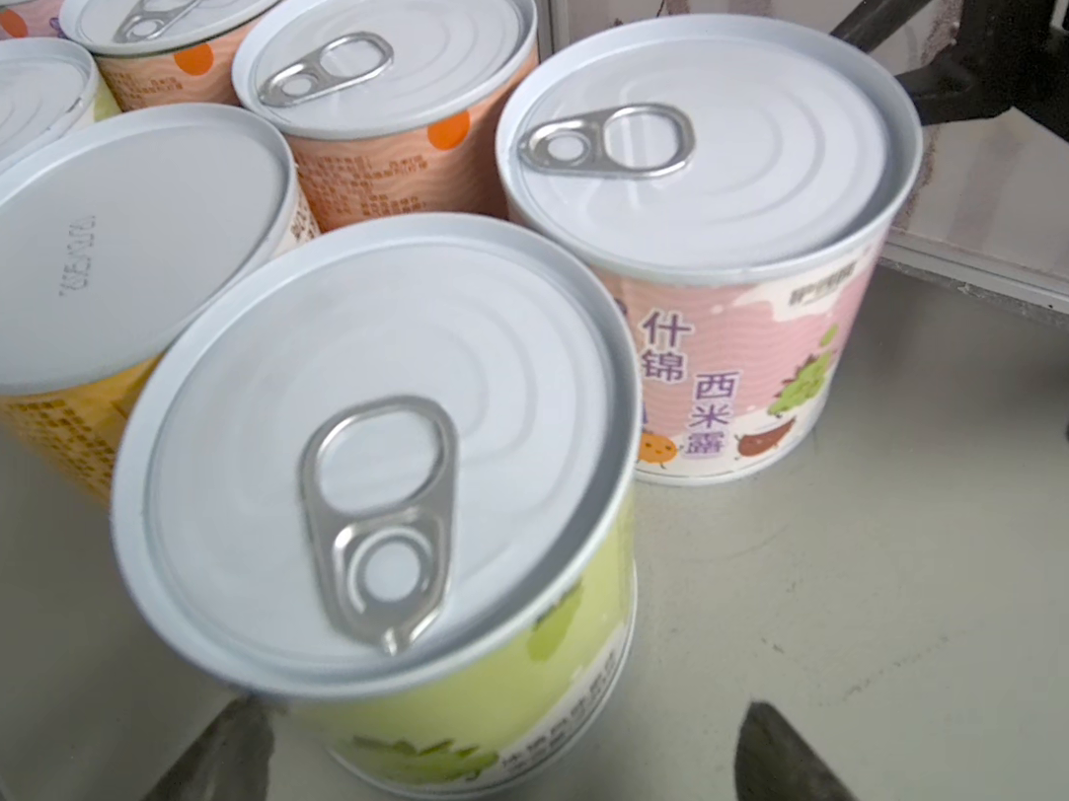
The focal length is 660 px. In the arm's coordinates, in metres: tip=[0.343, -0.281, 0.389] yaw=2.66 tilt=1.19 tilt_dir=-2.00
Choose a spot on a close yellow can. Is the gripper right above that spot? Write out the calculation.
Close yellow can: at (371, 486)
Going straight down, the gripper lands at: (495, 727)
Gap right in the image ~ -0.012 m
Gap up in the image ~ 0.022 m
Image right, in the arm's axes = (cos(yaw), sin(yaw)) = (cos(2.66), sin(2.66)) = (-0.886, 0.463)
Image up, in the arm's axes = (-sin(yaw), cos(yaw)) = (-0.463, -0.886)
Move = gap right * image right + gap up * image up = -0.012 * (-0.886, 0.463) + 0.022 * (-0.463, -0.886) = (0.000, -0.025) m
Target = tip + move = (0.343, -0.281) + (0.000, -0.025) = (0.343, -0.306) m
Length of the move = sqrt(0.000**2 + (-0.025)**2) = 0.025 m
Lined up (within 0.02 m)? 0.025 >= 0.02, so no
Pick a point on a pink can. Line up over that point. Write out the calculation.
Pink can: at (707, 149)
Going straight down, the gripper lands at: (495, 727)
Gap right in the image ~ 0.044 m
Gap up in the image ~ 0.083 m
Image right, in the arm's axes = (cos(yaw), sin(yaw)) = (cos(2.66), sin(2.66)) = (-0.886, 0.463)
Image up, in the arm's axes = (-sin(yaw), cos(yaw)) = (-0.463, -0.886)
Move = gap right * image right + gap up * image up = 0.044 * (-0.886, 0.463) + 0.083 * (-0.463, -0.886) = (-0.077, -0.053) m
Target = tip + move = (0.343, -0.281) + (-0.077, -0.053) = (0.266, -0.334) m
Length of the move = sqrt((-0.077)**2 + (-0.053)**2) = 0.093 m
Already lined up (within 0.02 m)? 0.093 >= 0.02, so no
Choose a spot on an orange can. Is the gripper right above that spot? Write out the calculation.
Orange can: at (384, 67)
Going straight down, the gripper lands at: (495, 727)
Gap right in the image ~ -0.021 m
Gap up in the image ~ 0.125 m
Image right, in the arm's axes = (cos(yaw), sin(yaw)) = (cos(2.66), sin(2.66)) = (-0.886, 0.463)
Image up, in the arm's axes = (-sin(yaw), cos(yaw)) = (-0.463, -0.886)
Move = gap right * image right + gap up * image up = -0.021 * (-0.886, 0.463) + 0.125 * (-0.463, -0.886) = (-0.039, -0.120) m
Target = tip + move = (0.343, -0.281) + (-0.039, -0.120) = (0.304, -0.401) m
Length of the move = sqrt((-0.039)**2 + (-0.120)**2) = 0.126 m
Lined up (within 0.02 m)? 0.126 >= 0.02, so no
